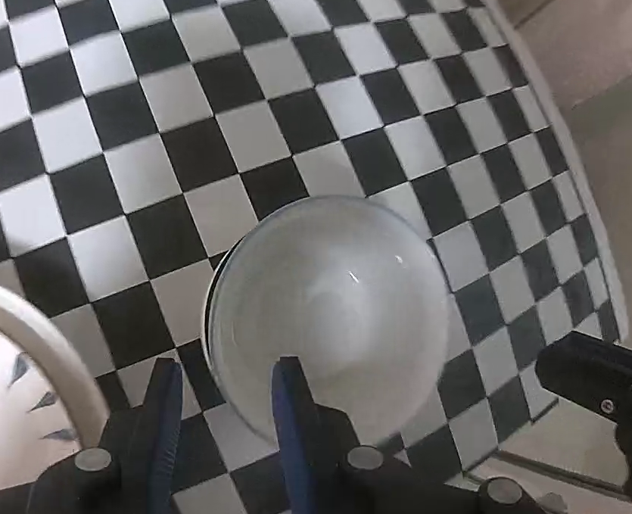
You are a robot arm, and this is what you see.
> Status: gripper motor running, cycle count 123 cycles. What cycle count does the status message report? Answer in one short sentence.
The reported cycle count is 123 cycles.
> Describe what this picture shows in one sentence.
A dark gripper reaches over a pale round bowl on a black-and-white checkered surface, with part of a patterned dish at the left edge.
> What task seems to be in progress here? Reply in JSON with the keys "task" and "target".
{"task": "gripping or placing a dish", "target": "pale round bowl"}
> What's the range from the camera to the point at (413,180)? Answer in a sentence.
Looking through the camera, the point at (413,180) is about 343 mm away.
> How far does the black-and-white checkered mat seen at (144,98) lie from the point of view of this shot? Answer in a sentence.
The black-and-white checkered mat seen at (144,98) appears at a camera distance of 284 mm.
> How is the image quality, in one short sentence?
The image is a little soft and grainy, with dim, uneven lighting.
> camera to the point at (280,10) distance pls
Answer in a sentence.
The point at (280,10) sits 326 mm from the camera.
